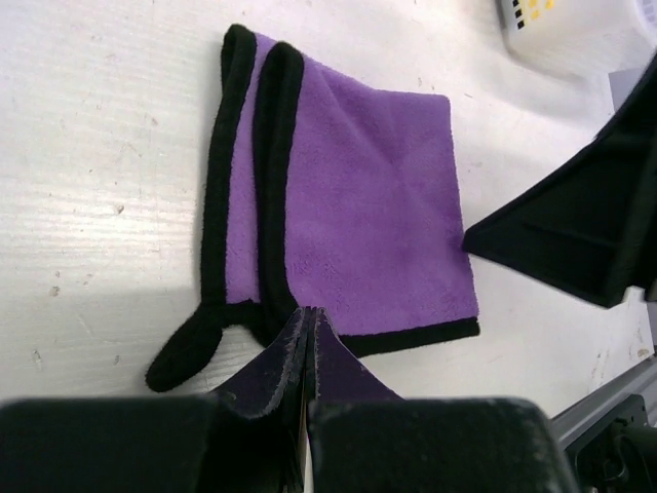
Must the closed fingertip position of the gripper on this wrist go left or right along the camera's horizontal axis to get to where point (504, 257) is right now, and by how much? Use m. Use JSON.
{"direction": "right", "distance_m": 0.091}

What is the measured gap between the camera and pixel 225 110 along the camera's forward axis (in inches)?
6.92

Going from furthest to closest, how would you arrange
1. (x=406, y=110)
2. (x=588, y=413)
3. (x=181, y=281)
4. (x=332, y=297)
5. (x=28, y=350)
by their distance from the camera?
(x=588, y=413) > (x=406, y=110) > (x=332, y=297) > (x=181, y=281) > (x=28, y=350)

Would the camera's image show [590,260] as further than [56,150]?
Yes

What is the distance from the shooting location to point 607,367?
1.397 ft

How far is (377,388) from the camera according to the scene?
0.262ft

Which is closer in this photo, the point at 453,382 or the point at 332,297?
the point at 332,297

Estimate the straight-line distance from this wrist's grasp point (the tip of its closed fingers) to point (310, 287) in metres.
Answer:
0.033

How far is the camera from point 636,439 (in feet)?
1.199

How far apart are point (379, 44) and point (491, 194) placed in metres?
0.146

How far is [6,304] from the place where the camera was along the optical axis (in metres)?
0.126

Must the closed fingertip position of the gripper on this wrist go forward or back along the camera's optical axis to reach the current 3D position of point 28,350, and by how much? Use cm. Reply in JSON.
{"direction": "back", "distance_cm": 2.0}

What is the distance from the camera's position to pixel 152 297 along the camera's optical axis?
0.504ft

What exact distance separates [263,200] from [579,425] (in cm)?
35.8

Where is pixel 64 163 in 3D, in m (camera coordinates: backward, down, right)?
(-0.141, -0.031, -0.097)

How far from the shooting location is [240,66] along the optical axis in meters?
0.180

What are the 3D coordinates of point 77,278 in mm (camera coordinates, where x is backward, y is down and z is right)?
(-139, 10, -90)

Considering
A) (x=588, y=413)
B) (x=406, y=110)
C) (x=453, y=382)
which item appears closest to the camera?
(x=406, y=110)

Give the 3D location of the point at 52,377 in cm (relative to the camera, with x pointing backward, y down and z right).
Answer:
(-13.1, 4.2, -9.3)

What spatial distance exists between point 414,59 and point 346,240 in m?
0.163

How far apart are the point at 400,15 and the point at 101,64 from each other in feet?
0.684

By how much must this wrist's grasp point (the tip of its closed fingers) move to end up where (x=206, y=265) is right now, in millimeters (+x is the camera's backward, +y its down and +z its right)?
(-15, -18, -44)

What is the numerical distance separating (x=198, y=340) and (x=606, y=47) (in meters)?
0.421

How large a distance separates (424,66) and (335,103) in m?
0.127

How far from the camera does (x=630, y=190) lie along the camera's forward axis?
0.506 feet

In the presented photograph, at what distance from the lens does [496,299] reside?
1.004ft

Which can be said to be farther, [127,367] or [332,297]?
[332,297]
